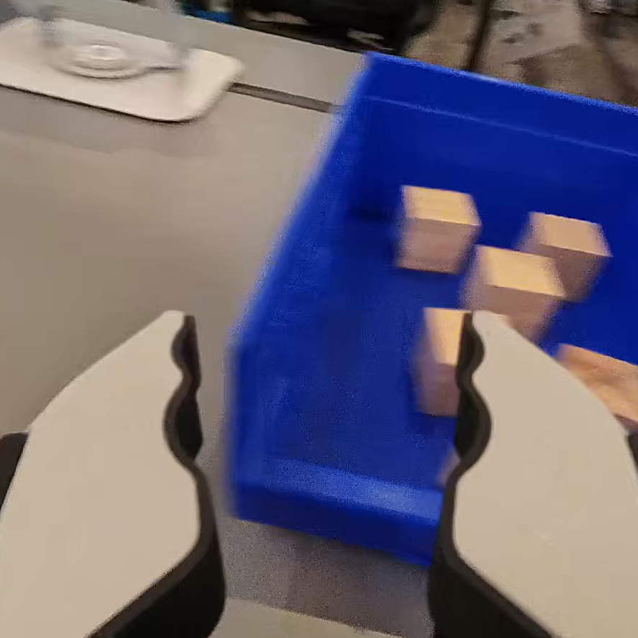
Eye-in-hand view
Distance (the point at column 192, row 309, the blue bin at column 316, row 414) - 0.100 metres
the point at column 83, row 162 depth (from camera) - 0.433 metres
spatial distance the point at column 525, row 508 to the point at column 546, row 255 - 0.313 metres
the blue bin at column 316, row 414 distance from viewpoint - 0.283 metres
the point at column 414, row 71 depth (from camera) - 0.376 metres
